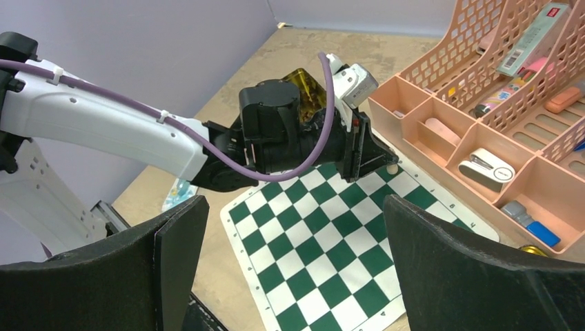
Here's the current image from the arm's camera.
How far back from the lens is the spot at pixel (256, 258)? ~19.6 inches
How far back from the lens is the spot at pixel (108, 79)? ~26.4 inches
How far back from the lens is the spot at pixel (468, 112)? ~19.9 inches
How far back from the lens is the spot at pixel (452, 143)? ~16.6 inches
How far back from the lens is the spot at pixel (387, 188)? ~19.1 inches
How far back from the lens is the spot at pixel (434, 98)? ~17.5 inches
